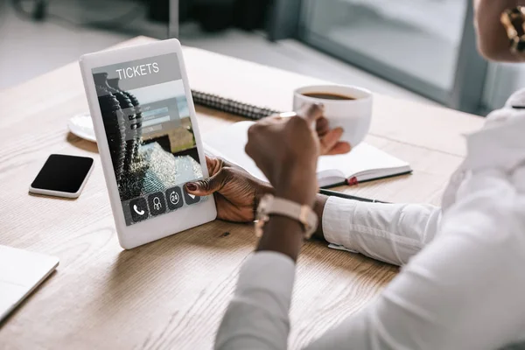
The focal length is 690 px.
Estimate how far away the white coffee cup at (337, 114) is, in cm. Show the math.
Opposite edges: (292, 108), (372, 108)
Actual size across the view ~ 11.9 cm
Size in pixels = 372 - 292 = 80 px
Depth = focal length * actual size / size in pixels = 690 * 11.9 / 80 = 102.6 cm
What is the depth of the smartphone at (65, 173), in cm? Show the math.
Opposite edges: (29, 193), (93, 159)
Actual size across the view ~ 12.8 cm
Size in pixels = sqrt((93 - 29)**2 + (193 - 159)**2) = 72 px
Depth = focal length * actual size / size in pixels = 690 * 12.8 / 72 = 122.7 cm
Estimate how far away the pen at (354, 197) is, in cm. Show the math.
Opposite edges: (319, 191), (389, 202)
Actual size across the view ~ 12.5 cm
Size in pixels = sqrt((389 - 319)**2 + (202 - 191)**2) = 71 px
Depth = focal length * actual size / size in pixels = 690 * 12.5 / 71 = 121.5 cm
